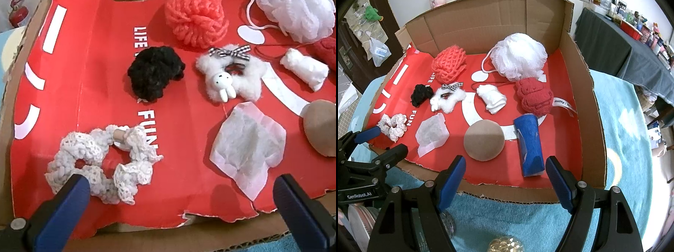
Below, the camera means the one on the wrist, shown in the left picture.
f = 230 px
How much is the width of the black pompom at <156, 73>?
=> 4cm
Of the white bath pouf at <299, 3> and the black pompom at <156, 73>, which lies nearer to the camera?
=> the black pompom
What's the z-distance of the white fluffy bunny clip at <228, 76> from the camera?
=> 17cm
